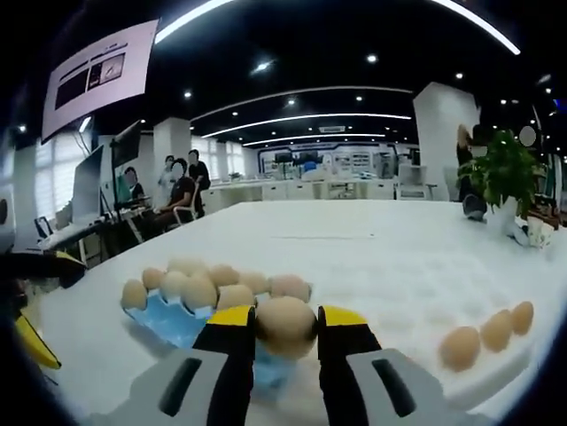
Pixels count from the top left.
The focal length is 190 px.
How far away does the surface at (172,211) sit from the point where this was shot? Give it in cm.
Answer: 177
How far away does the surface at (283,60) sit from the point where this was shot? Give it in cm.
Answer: 234
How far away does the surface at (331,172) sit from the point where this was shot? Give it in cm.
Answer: 319
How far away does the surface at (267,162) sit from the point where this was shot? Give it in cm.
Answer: 551
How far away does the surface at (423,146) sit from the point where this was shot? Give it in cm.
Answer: 284
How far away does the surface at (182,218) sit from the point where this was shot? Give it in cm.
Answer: 188
